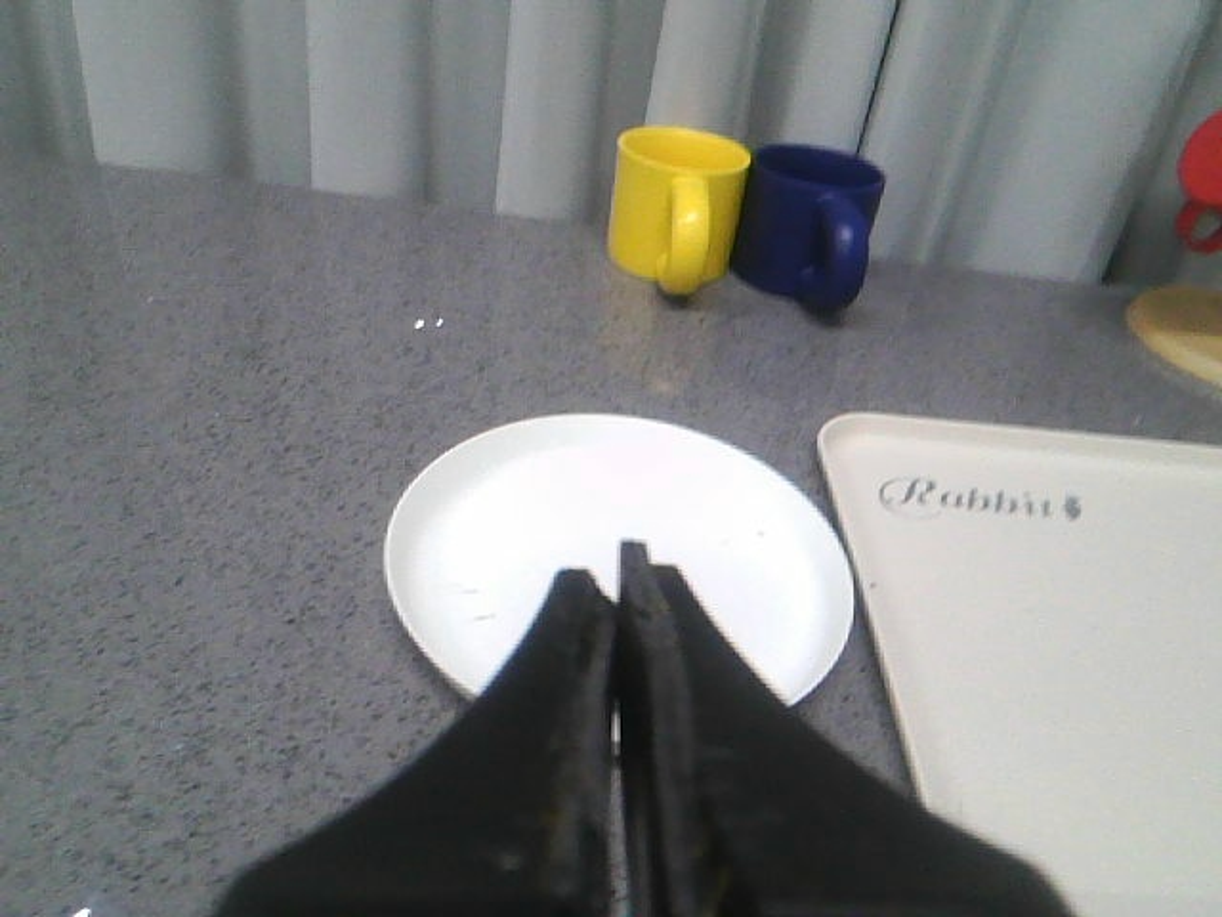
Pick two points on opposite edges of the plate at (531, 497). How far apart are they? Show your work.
Physical span ≈ 18.5 cm
Edge pixels: (384, 551), (846, 562)
Apparent span = √((846 - 384)² + (562 - 551)²) = 462 px
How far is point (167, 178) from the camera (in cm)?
67.1
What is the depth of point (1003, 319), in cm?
63.4
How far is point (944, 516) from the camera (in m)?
0.441
